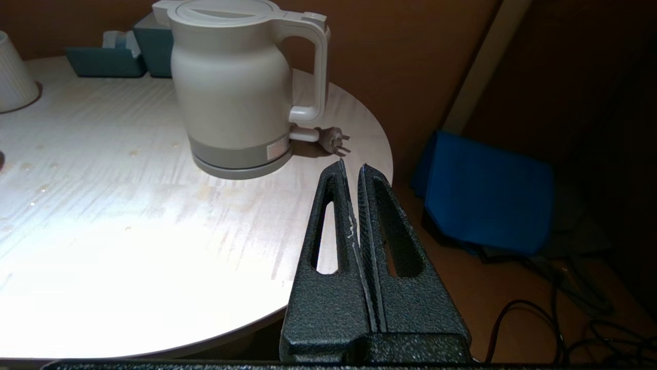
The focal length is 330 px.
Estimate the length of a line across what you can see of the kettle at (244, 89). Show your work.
True size ≈ 17.0 cm
Endpoints: (175, 89), (326, 89)
Size in pixels = 326 - 175 = 151 px
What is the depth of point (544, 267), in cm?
67.7
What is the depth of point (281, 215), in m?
0.382
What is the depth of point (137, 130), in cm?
50.2
